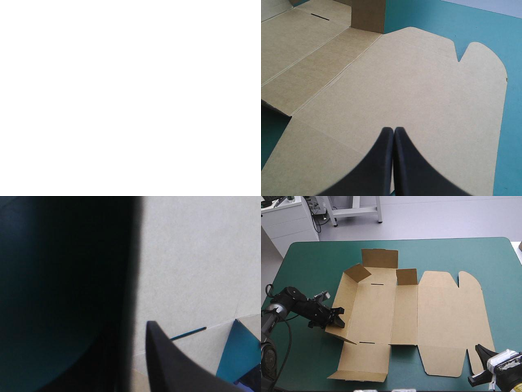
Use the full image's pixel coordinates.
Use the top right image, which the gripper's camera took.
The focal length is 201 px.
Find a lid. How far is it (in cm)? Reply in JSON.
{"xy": [403, 90], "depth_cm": 36.2}
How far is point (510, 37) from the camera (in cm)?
53.6
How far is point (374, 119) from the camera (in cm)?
31.1
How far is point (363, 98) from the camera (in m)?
0.34
